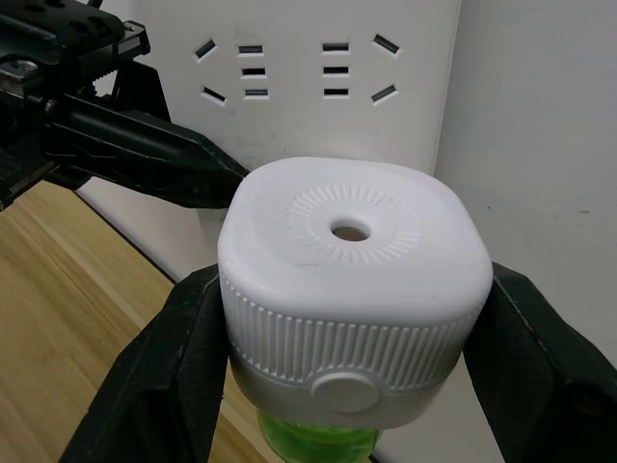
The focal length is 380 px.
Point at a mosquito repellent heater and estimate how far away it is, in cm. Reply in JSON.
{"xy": [353, 289], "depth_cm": 6.7}
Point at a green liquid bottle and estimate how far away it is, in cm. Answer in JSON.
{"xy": [313, 446], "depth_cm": 10.2}
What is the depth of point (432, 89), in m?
0.103
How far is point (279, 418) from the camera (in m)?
0.085
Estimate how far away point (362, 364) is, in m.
0.071
